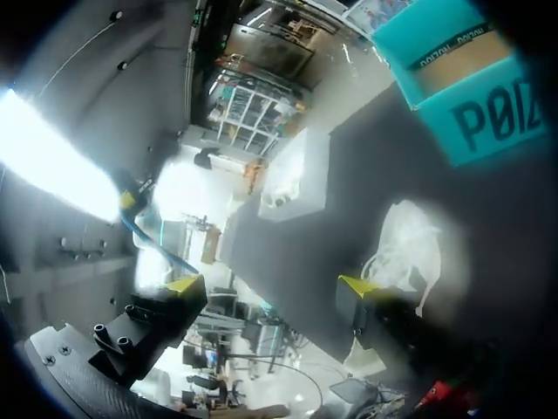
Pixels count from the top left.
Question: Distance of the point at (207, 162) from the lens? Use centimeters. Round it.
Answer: 477

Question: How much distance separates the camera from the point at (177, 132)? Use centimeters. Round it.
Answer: 461

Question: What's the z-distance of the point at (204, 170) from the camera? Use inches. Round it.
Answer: 187

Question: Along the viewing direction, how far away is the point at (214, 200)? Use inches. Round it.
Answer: 185

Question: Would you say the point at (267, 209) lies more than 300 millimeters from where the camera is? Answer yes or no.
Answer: yes

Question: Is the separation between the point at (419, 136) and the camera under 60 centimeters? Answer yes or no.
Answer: yes

